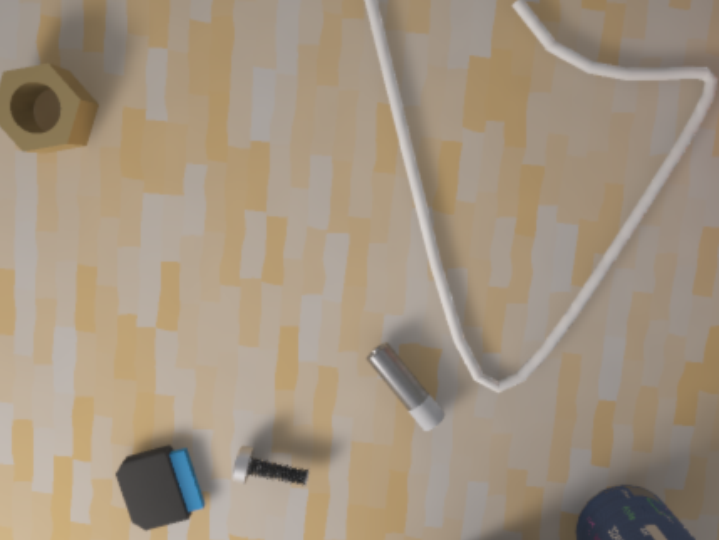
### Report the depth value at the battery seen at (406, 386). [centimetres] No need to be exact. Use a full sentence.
The range from the camera to the battery seen at (406, 386) is 32 cm.

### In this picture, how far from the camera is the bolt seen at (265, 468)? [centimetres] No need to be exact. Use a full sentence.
Seen from the camera, the bolt seen at (265, 468) lies at a depth of 34 cm.

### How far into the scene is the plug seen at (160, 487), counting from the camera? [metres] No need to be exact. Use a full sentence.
Seen from the camera, the plug seen at (160, 487) lies at a depth of 0.34 m.

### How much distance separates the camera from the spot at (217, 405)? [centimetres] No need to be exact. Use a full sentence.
The spot at (217, 405) lies at roughly 34 cm from the camera.

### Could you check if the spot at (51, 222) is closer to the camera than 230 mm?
No

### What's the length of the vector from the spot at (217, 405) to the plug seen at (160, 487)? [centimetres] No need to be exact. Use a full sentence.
A string stretched from the spot at (217, 405) to the plug seen at (160, 487) would measure 5 cm.

